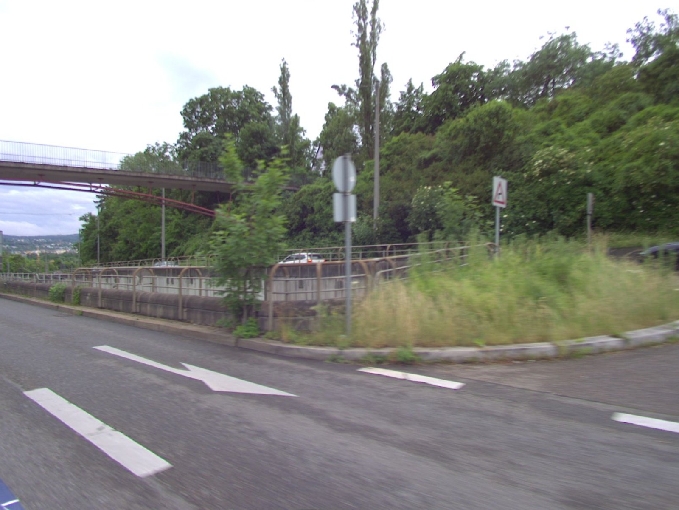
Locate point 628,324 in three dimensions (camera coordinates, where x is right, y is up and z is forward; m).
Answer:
(4.33, -1.01, 6.67)

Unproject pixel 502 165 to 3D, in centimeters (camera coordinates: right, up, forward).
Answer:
(939, 506, 2518)

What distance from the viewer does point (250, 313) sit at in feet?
26.2

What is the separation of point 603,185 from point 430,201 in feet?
27.0

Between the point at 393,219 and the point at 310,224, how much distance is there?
989 cm

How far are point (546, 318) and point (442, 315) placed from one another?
158 centimetres

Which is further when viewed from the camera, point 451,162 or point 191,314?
point 451,162

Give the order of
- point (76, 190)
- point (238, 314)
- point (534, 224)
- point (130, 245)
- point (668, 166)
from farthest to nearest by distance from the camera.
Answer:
point (130, 245), point (76, 190), point (534, 224), point (668, 166), point (238, 314)

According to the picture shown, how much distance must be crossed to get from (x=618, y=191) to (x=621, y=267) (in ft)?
43.3

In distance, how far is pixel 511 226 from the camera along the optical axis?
2238cm

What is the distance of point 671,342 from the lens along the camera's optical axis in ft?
20.5

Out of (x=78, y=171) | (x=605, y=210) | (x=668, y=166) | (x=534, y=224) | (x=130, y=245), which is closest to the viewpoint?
(x=668, y=166)

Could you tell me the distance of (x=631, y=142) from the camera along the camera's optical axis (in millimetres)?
20825

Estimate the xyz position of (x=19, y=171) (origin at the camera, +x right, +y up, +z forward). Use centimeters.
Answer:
(-1964, 495, 2474)

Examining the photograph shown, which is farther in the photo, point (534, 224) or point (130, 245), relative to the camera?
point (130, 245)

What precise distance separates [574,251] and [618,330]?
10.6 feet

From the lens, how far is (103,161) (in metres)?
27.6

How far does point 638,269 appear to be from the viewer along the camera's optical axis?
900 cm

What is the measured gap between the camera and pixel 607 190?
21.2 m

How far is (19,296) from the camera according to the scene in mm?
17957

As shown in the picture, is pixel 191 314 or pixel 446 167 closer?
pixel 191 314

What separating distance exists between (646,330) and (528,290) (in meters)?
1.61

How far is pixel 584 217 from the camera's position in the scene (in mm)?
21605
